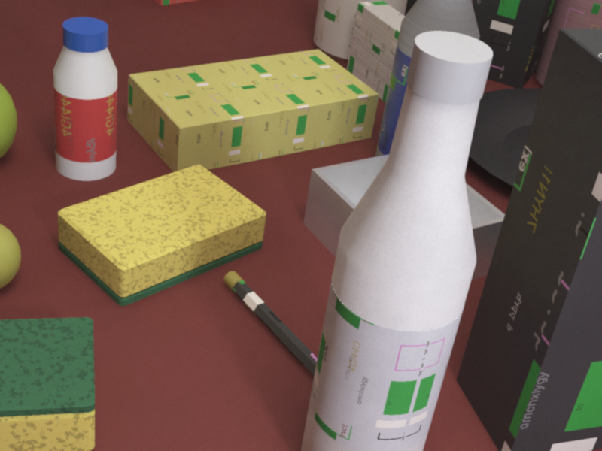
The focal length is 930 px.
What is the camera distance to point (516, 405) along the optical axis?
18.89 inches

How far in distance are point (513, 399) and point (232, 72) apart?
0.385 m

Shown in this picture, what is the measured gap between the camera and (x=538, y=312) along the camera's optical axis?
0.455m

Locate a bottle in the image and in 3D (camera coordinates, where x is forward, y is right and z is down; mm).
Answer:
[402, 264], at (379, 41, 16)

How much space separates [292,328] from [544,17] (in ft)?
1.531

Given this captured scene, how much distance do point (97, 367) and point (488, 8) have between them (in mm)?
544

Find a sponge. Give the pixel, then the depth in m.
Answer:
(159, 233), 0.577 m

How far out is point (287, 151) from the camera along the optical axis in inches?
29.04

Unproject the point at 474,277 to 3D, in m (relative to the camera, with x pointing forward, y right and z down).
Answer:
(0.630, 0.117, 0.035)

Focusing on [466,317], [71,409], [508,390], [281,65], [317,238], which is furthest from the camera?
[281,65]

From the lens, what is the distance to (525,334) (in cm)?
46.7

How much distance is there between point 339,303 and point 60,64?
0.322 metres

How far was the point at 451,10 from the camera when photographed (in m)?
0.658

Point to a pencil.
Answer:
[272,321]

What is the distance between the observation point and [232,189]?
0.630 meters

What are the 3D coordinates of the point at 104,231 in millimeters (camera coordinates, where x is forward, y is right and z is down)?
(571, -120, 4)

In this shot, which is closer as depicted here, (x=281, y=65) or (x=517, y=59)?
(x=281, y=65)

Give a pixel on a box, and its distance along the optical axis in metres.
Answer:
[249, 109], 0.706 metres

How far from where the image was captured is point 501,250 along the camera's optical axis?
1.589 feet

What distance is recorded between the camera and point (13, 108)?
0.655 metres

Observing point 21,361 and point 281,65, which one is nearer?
point 21,361
